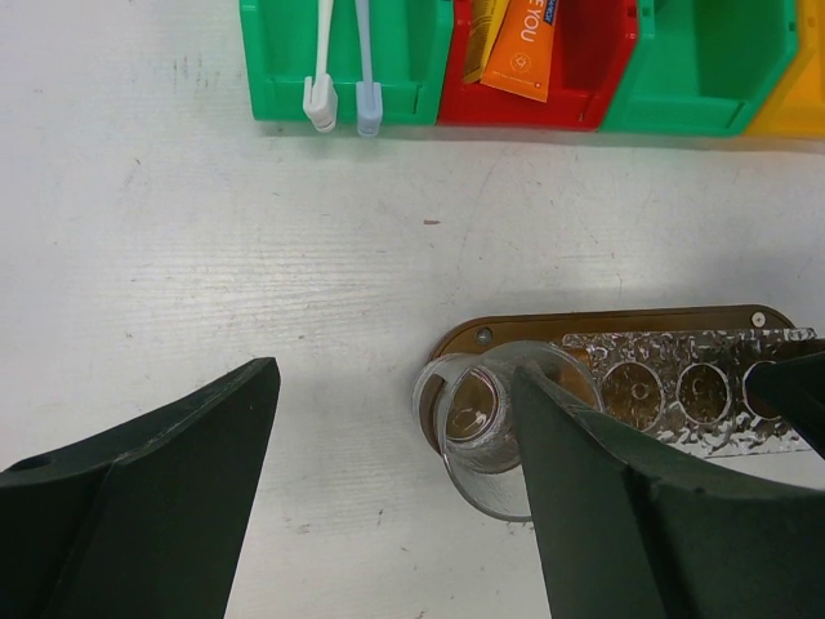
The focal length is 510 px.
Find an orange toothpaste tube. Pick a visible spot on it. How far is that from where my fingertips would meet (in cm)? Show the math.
Where the fingertips would meet: at (392, 373), depth ≈ 14.9 cm
Orange toothpaste tube: at (517, 70), depth ≈ 33.6 cm
Forward = object depth − fingertip depth = 33.6 − 14.9 = 18.7 cm
Right of the fingertips ≈ 7.7 cm
Down from the fingertips ≈ -18.0 cm
Distance = √(forward² + right² + down²) = √(18.7² + 7.7² + (-18.0)²) = 27.1 cm
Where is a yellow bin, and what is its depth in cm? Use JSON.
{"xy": [792, 112], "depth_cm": 38.0}
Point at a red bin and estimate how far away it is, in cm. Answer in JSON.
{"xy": [597, 31], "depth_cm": 33.4}
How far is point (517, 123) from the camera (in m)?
0.353
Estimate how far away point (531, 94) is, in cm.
33.3
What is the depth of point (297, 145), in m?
0.353
